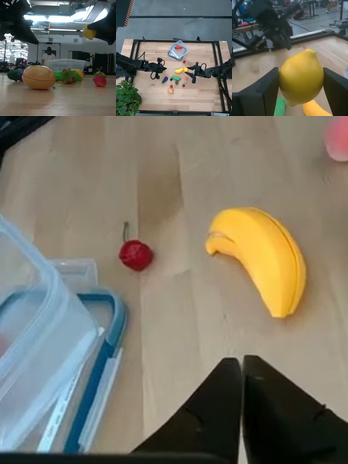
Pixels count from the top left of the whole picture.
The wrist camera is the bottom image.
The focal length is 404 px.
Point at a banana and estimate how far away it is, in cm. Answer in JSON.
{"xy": [264, 258], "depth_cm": 24.2}
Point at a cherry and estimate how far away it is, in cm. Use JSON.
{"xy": [134, 255], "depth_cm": 32.2}
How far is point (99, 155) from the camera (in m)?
0.453
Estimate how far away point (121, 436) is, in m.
0.266
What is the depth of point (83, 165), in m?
0.462
